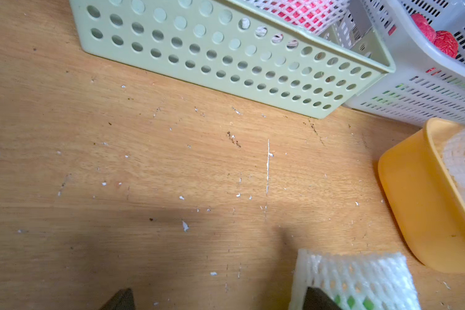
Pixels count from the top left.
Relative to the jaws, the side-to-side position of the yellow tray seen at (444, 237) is 222 mm to the right.
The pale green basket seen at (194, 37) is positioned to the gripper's left.
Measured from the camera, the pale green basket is 163 mm away.
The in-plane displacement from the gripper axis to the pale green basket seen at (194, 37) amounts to 16 mm to the left and 108 mm up.
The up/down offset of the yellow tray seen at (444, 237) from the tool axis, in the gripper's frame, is 49 mm down.
